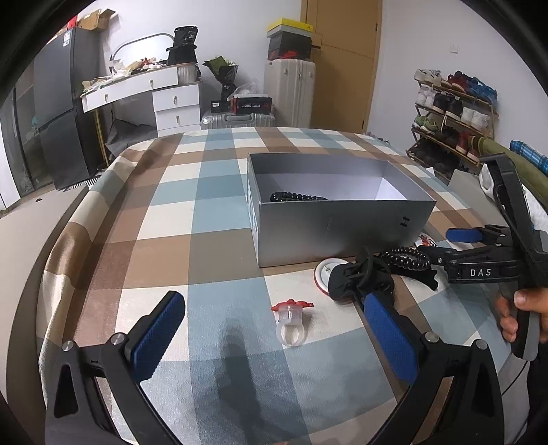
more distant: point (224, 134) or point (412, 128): point (412, 128)
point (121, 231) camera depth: 19.8 centimetres
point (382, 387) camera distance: 10.2 centimetres
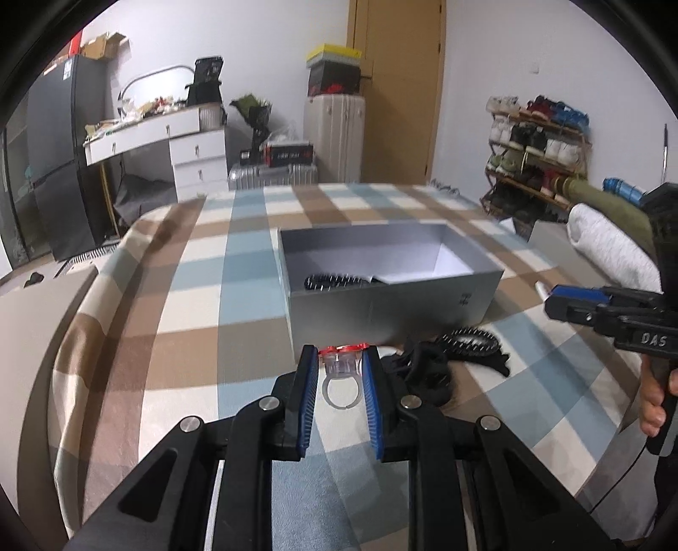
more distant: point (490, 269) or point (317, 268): point (317, 268)
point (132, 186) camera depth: 129.9 centimetres
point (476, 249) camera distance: 22.8 centimetres
